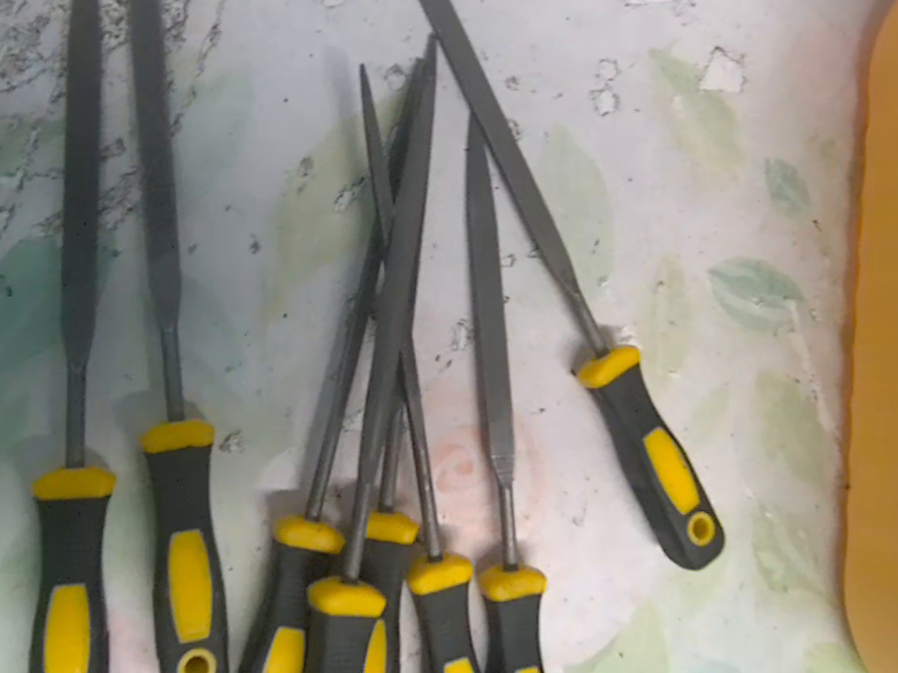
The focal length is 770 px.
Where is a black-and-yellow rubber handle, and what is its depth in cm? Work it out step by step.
Pixel: (653, 461)
Opposite edges: (603, 355), (705, 566)
Span in the image = √((705 - 603)² + (566 - 355)²) = 234 px
Real span ≈ 6.0 cm
Distance from the camera = focal length · real span / span in the image = 770 · 6.0 / 234 = 19.7 cm
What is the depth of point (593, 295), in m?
0.215
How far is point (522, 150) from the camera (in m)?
0.209
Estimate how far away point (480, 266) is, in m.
0.202
